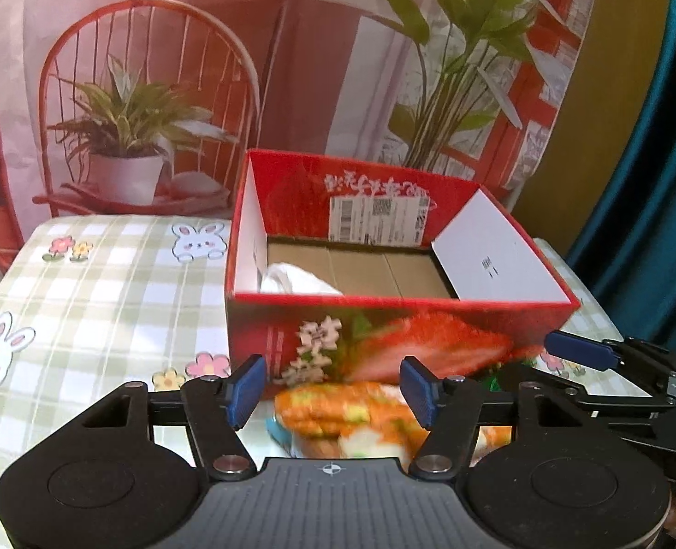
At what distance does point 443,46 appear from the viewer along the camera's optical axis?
42.1 centimetres

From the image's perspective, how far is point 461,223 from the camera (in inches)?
17.19

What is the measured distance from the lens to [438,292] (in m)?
0.428

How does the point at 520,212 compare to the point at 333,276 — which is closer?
the point at 333,276

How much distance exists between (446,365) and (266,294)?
6.75 inches

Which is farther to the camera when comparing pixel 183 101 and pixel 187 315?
pixel 183 101

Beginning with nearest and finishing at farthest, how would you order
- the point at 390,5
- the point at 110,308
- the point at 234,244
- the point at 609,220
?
the point at 234,244
the point at 110,308
the point at 390,5
the point at 609,220

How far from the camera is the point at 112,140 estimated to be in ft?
1.379

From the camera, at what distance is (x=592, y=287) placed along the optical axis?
69.6 cm

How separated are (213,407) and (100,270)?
14.21 inches

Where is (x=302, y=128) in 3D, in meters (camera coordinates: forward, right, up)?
(0.491, -0.054, 0.223)

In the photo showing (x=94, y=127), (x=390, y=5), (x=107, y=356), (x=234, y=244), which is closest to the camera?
(x=234, y=244)

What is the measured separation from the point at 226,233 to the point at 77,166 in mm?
320

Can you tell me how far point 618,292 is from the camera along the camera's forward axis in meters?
0.537

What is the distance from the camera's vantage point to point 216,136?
0.461m

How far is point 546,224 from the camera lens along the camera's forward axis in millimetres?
705

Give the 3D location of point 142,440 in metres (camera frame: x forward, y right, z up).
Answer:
(0.059, -0.042, -0.036)

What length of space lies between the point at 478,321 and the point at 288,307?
0.141 m

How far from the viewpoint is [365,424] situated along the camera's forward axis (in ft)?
0.660

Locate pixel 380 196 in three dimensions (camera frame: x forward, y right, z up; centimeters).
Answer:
(41.2, 5.2, 9.5)

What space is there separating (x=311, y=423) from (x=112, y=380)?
18.9 cm

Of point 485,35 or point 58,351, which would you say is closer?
point 58,351

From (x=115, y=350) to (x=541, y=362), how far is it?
0.483 metres
